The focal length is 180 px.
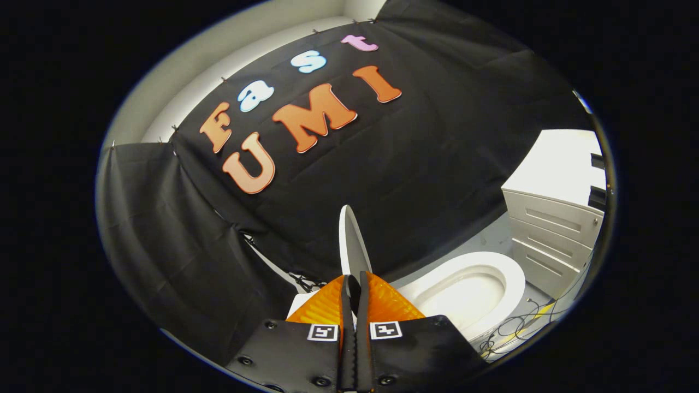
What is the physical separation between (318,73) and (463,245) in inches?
70.67

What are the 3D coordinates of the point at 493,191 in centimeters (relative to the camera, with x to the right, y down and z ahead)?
(111.1, -11.6, 112.9)

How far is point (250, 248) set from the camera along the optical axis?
1074 mm

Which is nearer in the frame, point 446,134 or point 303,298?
point 303,298

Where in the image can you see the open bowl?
[464,298]

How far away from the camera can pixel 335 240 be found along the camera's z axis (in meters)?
1.142

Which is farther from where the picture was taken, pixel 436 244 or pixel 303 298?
pixel 436 244

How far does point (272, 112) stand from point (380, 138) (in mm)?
654

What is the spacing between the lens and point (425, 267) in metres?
1.339

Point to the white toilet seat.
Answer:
(510,272)

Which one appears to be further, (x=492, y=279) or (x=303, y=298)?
(x=303, y=298)

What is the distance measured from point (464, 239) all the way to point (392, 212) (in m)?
0.740

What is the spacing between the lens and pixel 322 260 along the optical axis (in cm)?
125.3

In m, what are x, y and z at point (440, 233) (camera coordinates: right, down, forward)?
(0.640, 0.258, 1.218)

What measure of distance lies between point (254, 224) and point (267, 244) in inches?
7.62

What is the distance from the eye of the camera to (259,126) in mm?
837

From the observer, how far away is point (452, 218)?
1.176 meters

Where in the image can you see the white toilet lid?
(350, 240)

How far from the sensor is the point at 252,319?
70.2 centimetres

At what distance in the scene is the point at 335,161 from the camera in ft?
3.155
